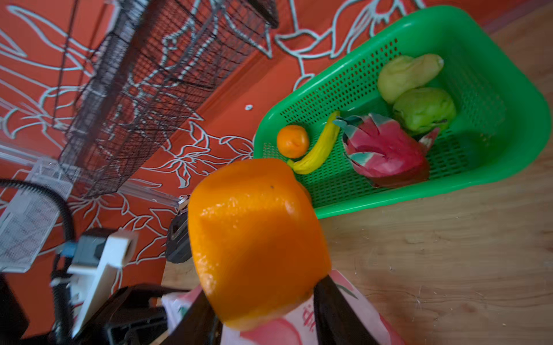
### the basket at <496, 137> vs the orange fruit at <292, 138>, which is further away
The orange fruit

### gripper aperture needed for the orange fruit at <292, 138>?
7 cm

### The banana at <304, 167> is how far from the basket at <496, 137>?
27 cm

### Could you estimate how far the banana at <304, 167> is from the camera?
41 cm

